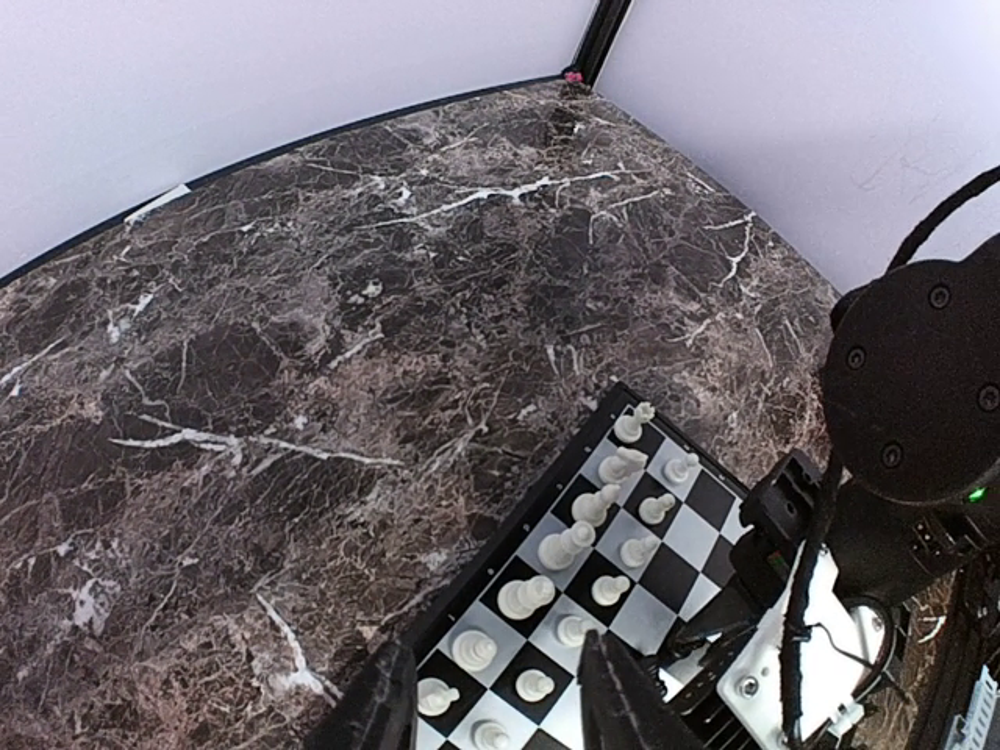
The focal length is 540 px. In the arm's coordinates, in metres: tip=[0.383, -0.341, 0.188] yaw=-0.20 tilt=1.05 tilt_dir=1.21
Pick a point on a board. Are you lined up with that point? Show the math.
Board: pixel (685, 574)
Where the gripper would land if lowered vertically: (403, 685)
Error right in the picture ≈ 0.155 m
Error up in the picture ≈ 0.059 m
Picture right, in the arm's axes = (cos(yaw), sin(yaw)) = (cos(-0.20), sin(-0.20)) = (0.980, -0.199)
Picture up, in the arm's axes = (-sin(yaw), cos(yaw)) = (0.199, 0.980)
Move = error right × picture right + error up × picture up = 0.155 × (0.980, -0.199) + 0.059 × (0.199, 0.980) = (0.164, 0.027) m
Target = tip + move = (0.383, -0.341) + (0.164, 0.027) = (0.547, -0.314) m
Distance to move = √(0.164² + 0.027²) = 0.166 m
Lined up (within 0.02 m)? 0.166 ≥ 0.02, so no
